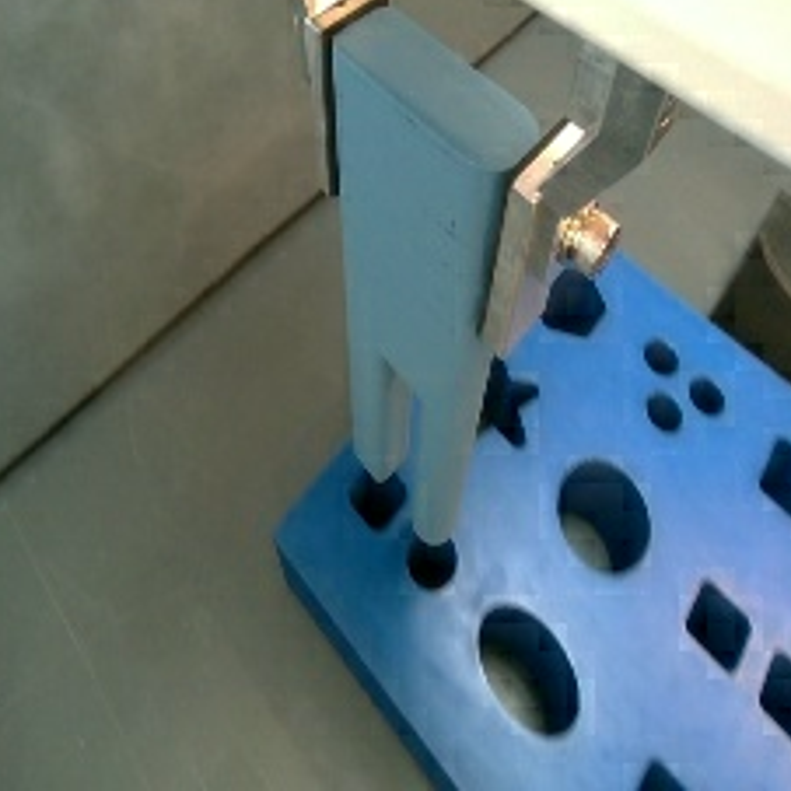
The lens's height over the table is 289 millimetres.
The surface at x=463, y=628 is 49 millimetres above the table.
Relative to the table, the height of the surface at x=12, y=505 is 0 millimetres.
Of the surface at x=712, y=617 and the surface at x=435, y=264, the surface at x=712, y=617 is lower.
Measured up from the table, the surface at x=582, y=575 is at 50 millimetres.
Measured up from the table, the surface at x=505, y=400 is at 38 millimetres.
